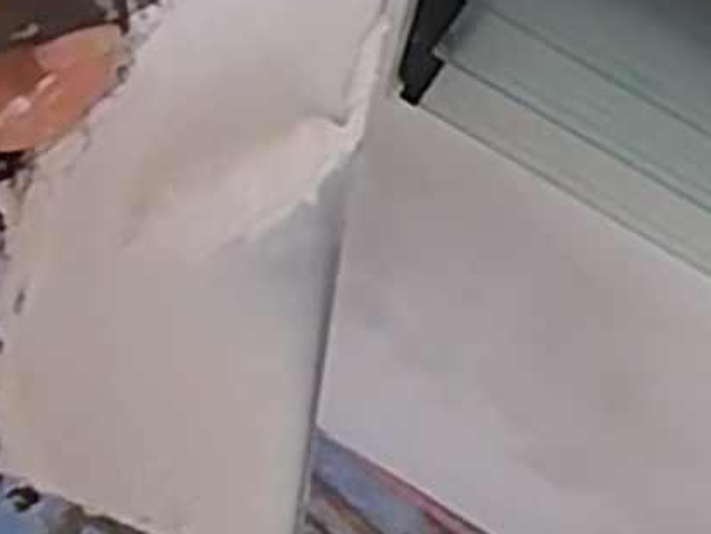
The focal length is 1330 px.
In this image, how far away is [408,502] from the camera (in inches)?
107.73

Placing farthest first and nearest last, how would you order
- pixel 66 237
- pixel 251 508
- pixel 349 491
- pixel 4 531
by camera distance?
pixel 349 491
pixel 4 531
pixel 66 237
pixel 251 508

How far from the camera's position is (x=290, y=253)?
272 mm

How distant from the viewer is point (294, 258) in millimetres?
272

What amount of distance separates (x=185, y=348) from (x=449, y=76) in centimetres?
74.7

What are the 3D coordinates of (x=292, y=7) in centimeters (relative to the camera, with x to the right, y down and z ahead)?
(-1.4, -5.7, 29.1)

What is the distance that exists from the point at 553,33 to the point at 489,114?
0.10m

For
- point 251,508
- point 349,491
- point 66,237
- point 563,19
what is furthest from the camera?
point 349,491

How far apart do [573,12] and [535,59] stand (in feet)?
0.15

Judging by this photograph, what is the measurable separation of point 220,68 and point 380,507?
8.232 ft

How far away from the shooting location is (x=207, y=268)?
0.28 metres

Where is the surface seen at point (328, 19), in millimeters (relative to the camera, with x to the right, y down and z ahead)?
(-6, -53, 286)

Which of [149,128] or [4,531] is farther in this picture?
[4,531]

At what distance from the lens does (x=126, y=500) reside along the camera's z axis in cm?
26.8

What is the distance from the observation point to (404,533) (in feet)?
9.04

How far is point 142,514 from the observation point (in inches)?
10.49

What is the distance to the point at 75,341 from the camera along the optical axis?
0.924ft

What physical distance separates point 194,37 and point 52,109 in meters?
0.04

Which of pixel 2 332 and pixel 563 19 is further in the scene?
pixel 563 19

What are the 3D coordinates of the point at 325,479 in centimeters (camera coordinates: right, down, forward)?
(-6.3, 44.2, 275.9)

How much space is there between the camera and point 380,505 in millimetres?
2739

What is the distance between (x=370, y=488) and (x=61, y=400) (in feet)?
8.15

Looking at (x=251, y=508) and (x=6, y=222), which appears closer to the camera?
(x=251, y=508)
